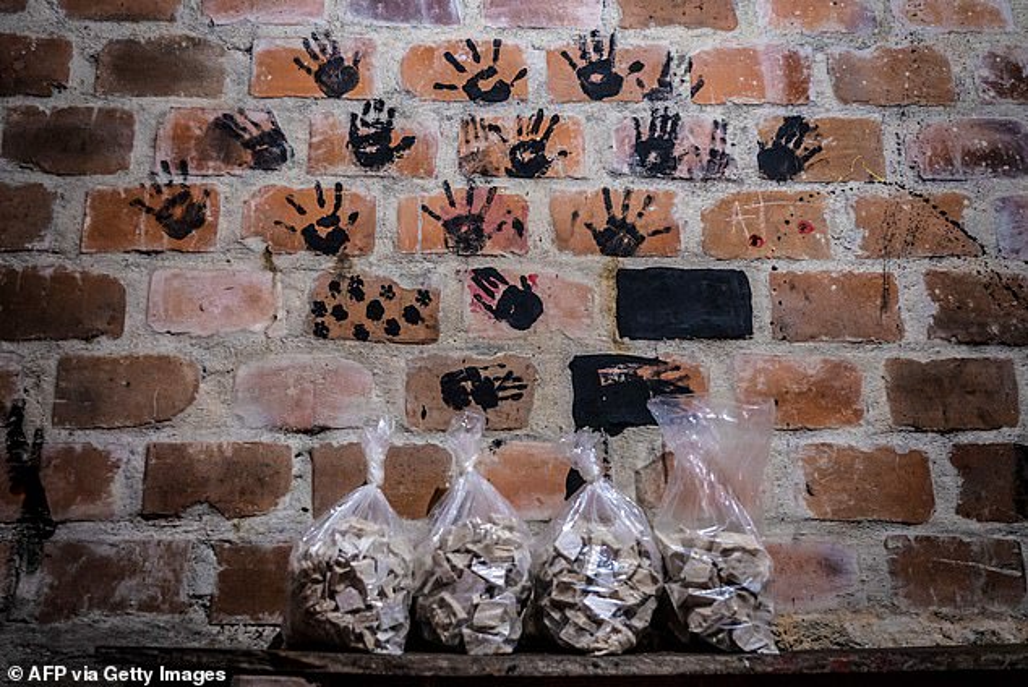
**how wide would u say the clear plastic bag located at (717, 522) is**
16 cm

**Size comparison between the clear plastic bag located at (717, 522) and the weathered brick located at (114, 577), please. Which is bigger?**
The clear plastic bag

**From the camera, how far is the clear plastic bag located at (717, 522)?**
209 cm

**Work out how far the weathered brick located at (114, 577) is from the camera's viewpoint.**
220 cm

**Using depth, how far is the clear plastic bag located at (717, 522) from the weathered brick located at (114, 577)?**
95 cm

